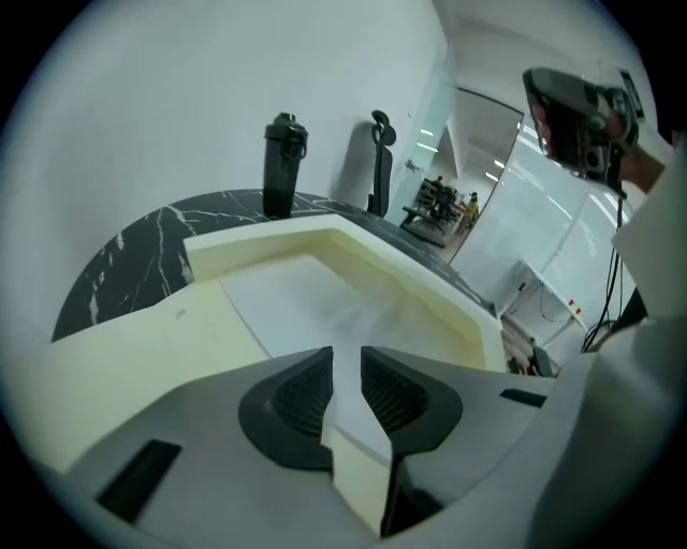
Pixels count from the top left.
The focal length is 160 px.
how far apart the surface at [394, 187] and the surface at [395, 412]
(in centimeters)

177.0

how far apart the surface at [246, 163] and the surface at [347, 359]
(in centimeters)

75.1

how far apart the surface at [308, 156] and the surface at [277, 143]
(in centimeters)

58.4

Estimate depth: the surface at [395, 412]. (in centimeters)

6.6

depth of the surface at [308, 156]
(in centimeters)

72.0

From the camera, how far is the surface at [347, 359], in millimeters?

152

